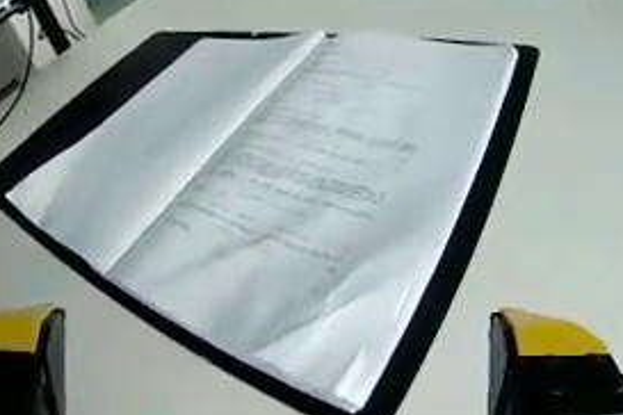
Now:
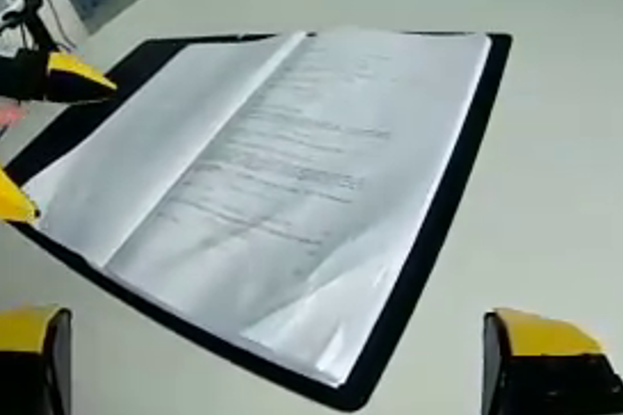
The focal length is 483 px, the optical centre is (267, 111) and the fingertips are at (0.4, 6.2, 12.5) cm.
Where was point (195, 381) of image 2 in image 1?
[203, 397]
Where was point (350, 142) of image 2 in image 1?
[372, 153]
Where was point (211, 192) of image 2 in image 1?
[223, 199]
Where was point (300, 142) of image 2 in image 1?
[318, 150]
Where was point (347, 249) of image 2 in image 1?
[367, 268]
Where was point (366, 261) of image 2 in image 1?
[387, 282]
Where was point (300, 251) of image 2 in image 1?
[318, 268]
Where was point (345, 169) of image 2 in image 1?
[367, 182]
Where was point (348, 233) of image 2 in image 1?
[368, 251]
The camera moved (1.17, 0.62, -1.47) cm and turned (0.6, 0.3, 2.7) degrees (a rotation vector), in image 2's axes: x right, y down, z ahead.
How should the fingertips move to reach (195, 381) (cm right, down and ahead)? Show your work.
Match in image 1: (203, 397)
Lens distortion: too large to triangulate
Depth by eye ≈ 22.4 cm
Right of the camera ≈ -3.8 cm
Down from the camera ≈ 14.3 cm
Offset = (right, down, depth) - fingertips = (-3.8, 14.3, 22.4) - (0.4, 6.2, 12.5) = (-4.2, 8.1, 9.9) cm
Between the fingers? no
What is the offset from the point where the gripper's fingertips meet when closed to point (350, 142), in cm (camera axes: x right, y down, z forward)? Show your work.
Match in image 1: (372, 153)
Lens distortion: too large to triangulate
Depth by eye ≈ 32.7 cm
Right of the camera = (x - centre x) · depth / focal length = (350 - 267) · 32.7 / 483 = 5.6 cm
Down from the camera = (y - centre y) · depth / focal length = (142 - 111) · 32.7 / 483 = 2.1 cm
Offset = (right, down, depth) - fingertips = (5.6, 2.1, 32.7) - (0.4, 6.2, 12.5) = (5.2, -4.1, 20.2) cm
Between the fingers? no
